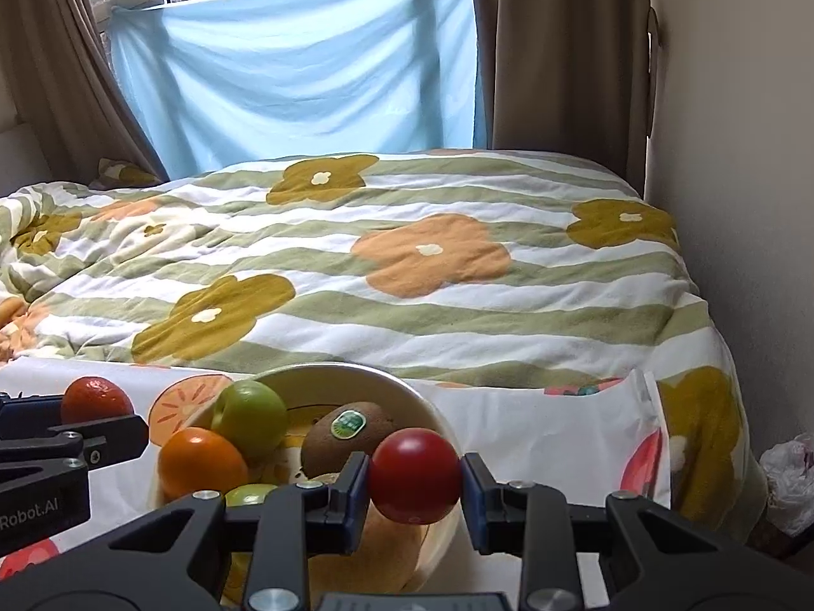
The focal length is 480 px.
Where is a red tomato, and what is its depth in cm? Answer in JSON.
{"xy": [417, 470], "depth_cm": 13.0}
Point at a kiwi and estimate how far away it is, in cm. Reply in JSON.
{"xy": [357, 426], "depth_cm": 28.2}
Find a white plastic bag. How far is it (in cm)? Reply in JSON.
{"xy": [802, 470], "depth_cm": 51.6}
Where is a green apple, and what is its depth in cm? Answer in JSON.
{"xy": [251, 415], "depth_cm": 28.9}
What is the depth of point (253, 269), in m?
0.849
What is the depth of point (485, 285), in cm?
76.6
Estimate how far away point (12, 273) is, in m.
0.890
